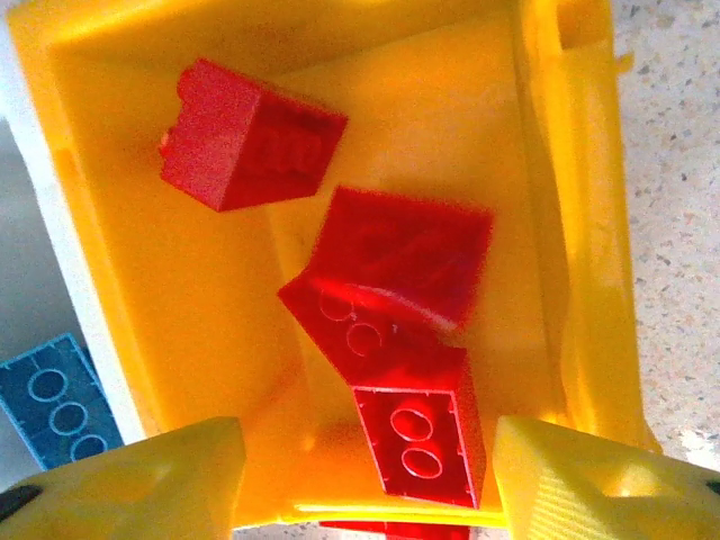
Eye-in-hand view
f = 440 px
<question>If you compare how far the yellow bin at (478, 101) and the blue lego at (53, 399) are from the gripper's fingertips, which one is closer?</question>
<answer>yellow bin</answer>
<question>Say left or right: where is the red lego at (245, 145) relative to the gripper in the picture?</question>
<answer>left</answer>
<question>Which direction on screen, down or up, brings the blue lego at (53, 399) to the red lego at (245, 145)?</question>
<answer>up</answer>
